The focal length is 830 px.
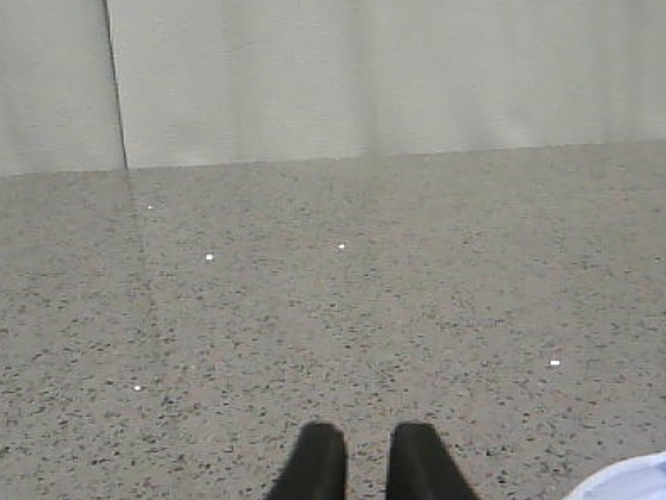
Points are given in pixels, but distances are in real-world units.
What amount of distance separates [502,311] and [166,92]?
328 millimetres

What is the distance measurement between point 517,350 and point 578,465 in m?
0.076

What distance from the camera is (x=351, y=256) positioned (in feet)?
1.460

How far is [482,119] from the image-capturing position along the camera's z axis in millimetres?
625

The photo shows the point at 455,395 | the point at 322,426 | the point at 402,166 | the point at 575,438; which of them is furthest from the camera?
the point at 402,166

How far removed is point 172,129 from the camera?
610 millimetres

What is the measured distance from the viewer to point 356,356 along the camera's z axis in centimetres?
34.5

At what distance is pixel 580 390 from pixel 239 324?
0.497 ft

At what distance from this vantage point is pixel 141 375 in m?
0.341

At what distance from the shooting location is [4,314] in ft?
1.326

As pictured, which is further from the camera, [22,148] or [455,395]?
[22,148]

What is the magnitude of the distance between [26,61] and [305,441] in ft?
1.801

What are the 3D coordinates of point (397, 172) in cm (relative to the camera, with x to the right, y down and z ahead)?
(4.5, -5.5, 58.2)

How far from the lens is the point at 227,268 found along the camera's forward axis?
0.440 m

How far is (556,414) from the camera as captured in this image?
0.297 metres

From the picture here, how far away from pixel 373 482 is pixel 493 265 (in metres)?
0.182

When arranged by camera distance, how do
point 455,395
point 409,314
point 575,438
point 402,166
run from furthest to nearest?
point 402,166, point 409,314, point 455,395, point 575,438

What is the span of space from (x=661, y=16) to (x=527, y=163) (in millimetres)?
147

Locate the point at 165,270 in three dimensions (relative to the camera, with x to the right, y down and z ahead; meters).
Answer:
(-0.088, 0.011, 0.443)

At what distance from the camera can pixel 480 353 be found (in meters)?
0.340

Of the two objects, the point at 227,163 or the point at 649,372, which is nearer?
the point at 649,372

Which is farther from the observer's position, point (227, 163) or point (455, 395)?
point (227, 163)

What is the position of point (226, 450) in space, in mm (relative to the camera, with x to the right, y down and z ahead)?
(-37, 69, 290)
